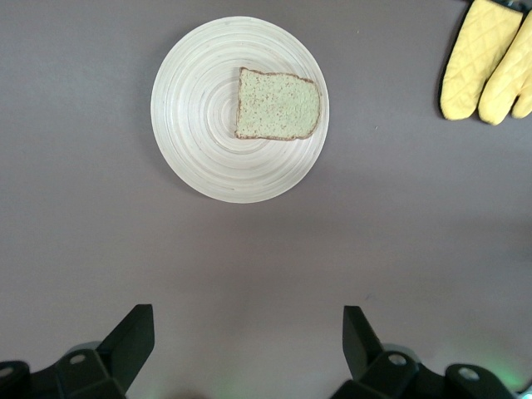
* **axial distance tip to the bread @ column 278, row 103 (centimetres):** 40
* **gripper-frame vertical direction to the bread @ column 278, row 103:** up
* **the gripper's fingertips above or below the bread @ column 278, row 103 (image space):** below
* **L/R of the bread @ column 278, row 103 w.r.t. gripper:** right
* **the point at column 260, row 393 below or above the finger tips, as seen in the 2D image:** below
